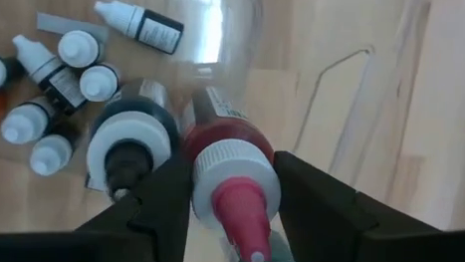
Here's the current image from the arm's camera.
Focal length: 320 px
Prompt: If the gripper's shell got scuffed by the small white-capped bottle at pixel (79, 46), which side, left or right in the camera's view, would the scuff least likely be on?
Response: Right.

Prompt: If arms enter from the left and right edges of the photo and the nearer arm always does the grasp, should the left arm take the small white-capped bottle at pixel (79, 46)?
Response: Yes.

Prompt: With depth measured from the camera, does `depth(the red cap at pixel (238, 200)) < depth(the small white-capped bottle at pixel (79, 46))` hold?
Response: Yes.

